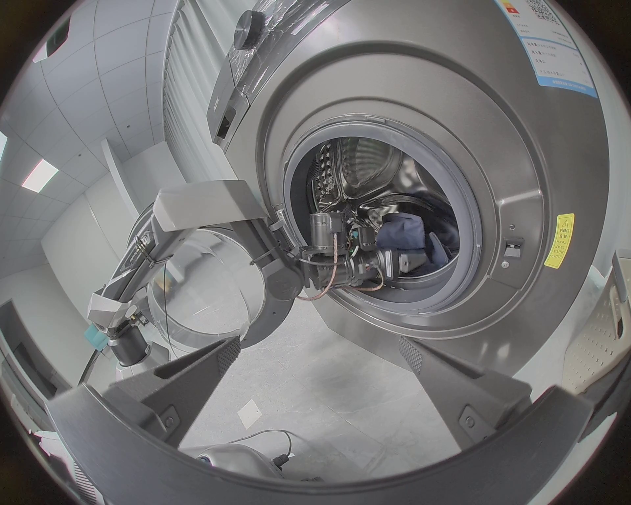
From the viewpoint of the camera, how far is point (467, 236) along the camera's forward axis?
5.29 inches

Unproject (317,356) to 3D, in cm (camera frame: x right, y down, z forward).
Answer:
(0.7, 40.9, 60.0)

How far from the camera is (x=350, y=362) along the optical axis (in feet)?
1.726

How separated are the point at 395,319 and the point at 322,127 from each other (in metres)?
0.342

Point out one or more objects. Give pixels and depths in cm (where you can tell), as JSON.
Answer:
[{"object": "floor", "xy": [329, 394], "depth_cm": 45.7}, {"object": "washing machine", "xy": [426, 78]}]

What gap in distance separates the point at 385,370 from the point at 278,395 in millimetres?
392

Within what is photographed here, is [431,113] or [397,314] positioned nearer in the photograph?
[431,113]

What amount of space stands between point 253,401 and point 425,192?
3.009ft

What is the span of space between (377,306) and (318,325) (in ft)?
1.553

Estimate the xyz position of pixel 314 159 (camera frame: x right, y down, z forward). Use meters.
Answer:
(-0.002, -0.159, 0.275)

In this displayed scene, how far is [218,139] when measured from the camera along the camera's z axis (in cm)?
32.6

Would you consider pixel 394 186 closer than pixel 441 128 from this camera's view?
No

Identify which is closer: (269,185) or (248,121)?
(248,121)

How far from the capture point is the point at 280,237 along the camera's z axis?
386mm

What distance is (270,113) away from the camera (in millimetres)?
202

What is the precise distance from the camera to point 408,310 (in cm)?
26.5

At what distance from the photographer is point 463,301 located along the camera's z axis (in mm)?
176

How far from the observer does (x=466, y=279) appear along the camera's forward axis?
0.519 feet
